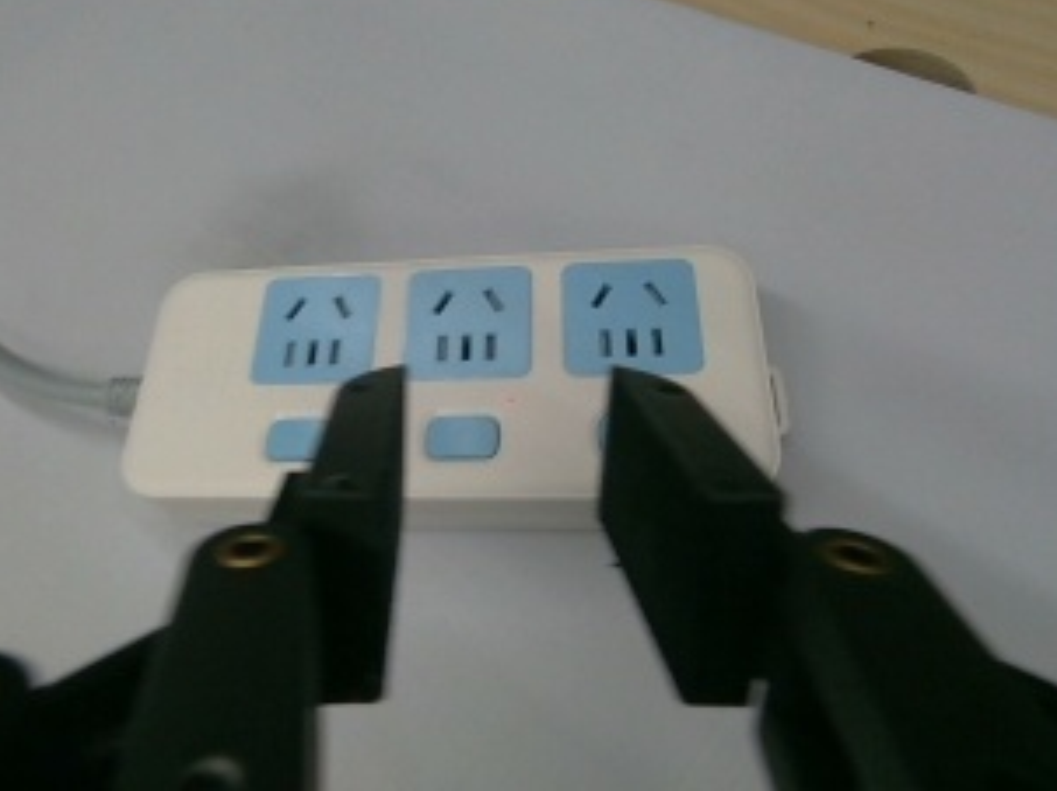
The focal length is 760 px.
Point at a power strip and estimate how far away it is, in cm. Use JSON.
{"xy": [509, 330], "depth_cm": 19.8}
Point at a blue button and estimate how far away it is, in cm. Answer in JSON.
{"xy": [463, 435], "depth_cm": 18.7}
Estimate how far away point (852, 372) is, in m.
0.207
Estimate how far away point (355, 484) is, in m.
0.079
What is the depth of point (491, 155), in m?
0.264
